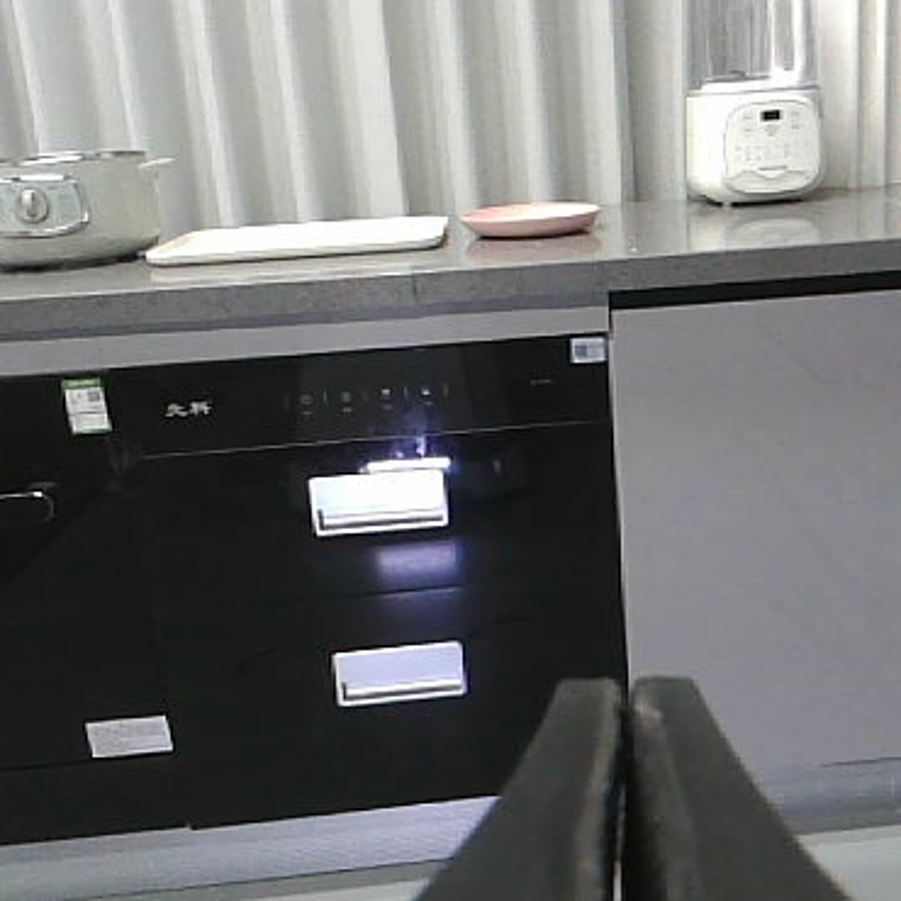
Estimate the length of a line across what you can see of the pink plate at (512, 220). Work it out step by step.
Physical size ~ 17.8 cm
Edges: (463, 220), (592, 220)
Size in the image = 592 - 463 = 129 px
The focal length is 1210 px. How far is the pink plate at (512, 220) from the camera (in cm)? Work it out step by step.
Depth = focal length * physical size / size in the image = 1210 * 17.8 / 129 = 167.0 cm
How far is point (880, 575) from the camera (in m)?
1.600
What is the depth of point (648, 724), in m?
0.105
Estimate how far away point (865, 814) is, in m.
1.727
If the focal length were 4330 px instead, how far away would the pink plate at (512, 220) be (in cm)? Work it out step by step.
Depth = focal length * physical size / size in the image = 4330 * 17.8 / 129 = 597.5 cm
